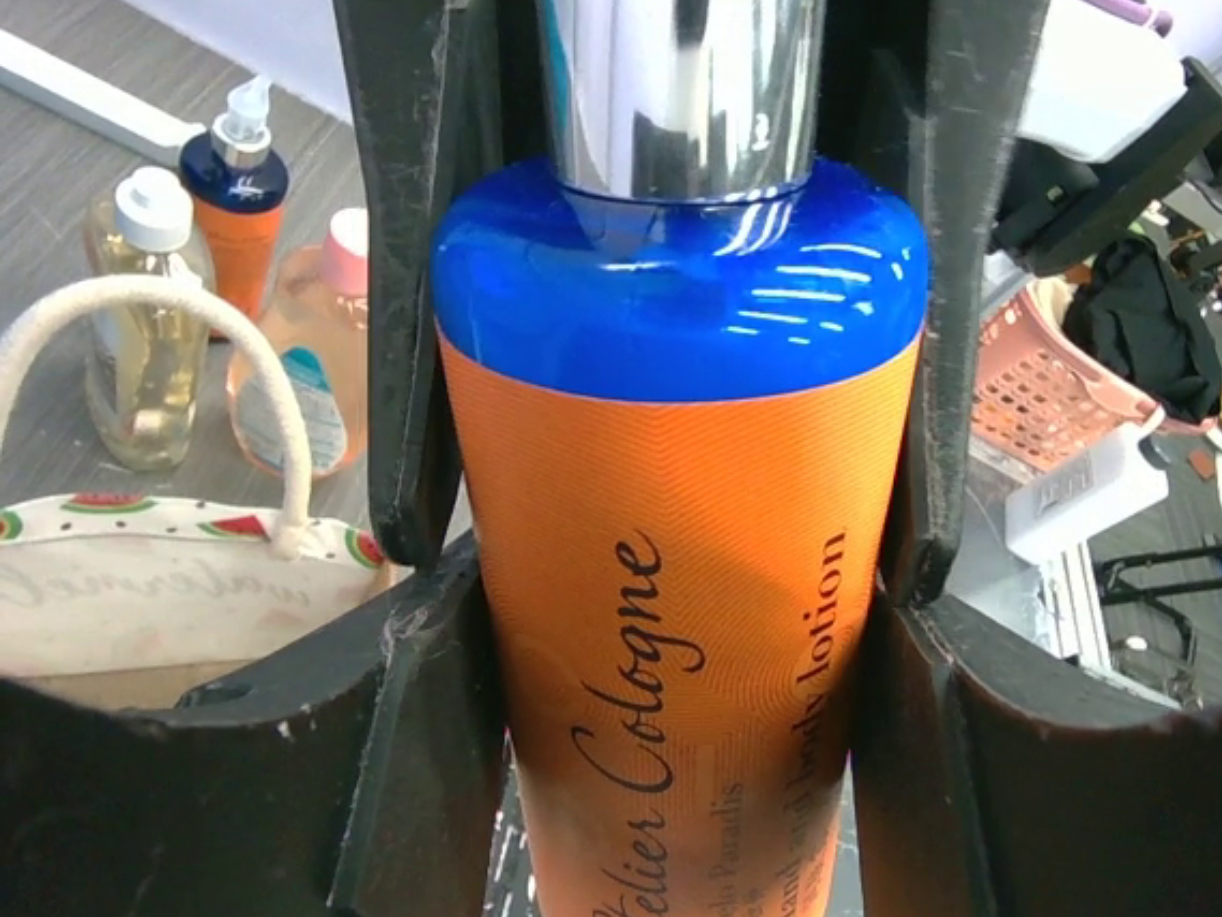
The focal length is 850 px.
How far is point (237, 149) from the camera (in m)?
0.45
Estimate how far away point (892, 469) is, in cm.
9.8
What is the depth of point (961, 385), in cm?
10.1
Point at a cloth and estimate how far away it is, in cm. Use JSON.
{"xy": [1132, 318], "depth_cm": 87.8}
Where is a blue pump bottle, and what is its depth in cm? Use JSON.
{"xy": [679, 301], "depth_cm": 7.5}
